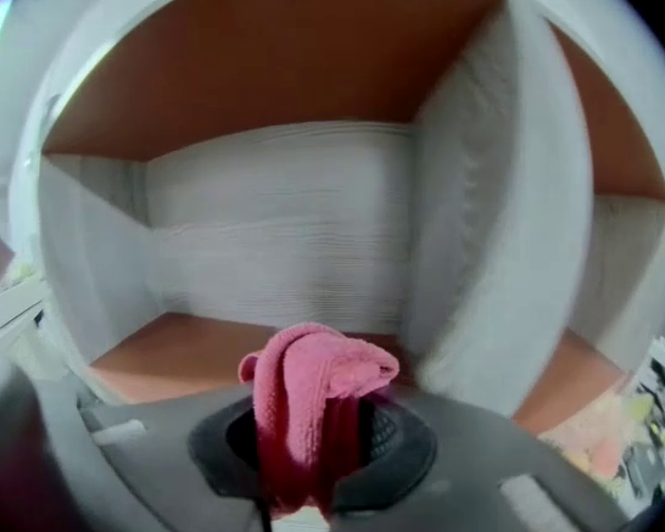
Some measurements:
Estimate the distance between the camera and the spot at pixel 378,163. 5.8 inches.
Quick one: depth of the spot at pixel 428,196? 4.9 inches.
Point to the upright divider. 473,250
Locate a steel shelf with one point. There isn't a steel shelf in this view.
